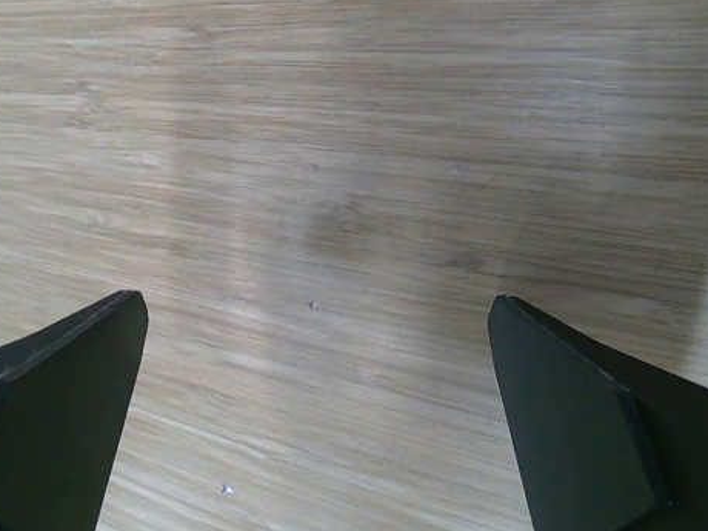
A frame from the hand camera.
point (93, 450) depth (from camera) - 11.8 centimeters
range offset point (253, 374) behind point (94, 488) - 7.9 centimeters
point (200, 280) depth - 19.9 centimeters
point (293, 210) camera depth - 17.8 centimeters
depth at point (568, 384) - 10.6 centimeters
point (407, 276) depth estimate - 16.7 centimeters
